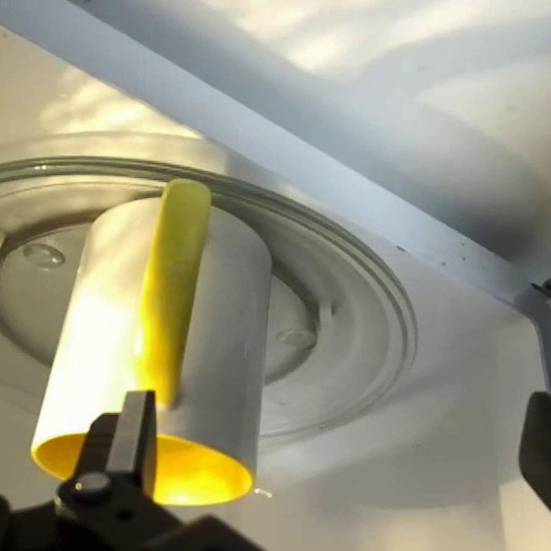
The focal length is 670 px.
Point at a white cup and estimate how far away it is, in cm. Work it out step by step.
Position in the image: (223, 352)
Edge pixels: (65, 313), (263, 365)
Span in the image = √((263 − 65)² + (365 − 313)²) = 205 px
Actual span ≈ 7.7 cm
Distance from the camera = focal length × actual span / span in the image = 670 × 7.7 / 205 = 25.2 cm
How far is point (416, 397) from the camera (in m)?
0.370
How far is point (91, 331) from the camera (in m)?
0.238
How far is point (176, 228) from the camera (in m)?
0.214
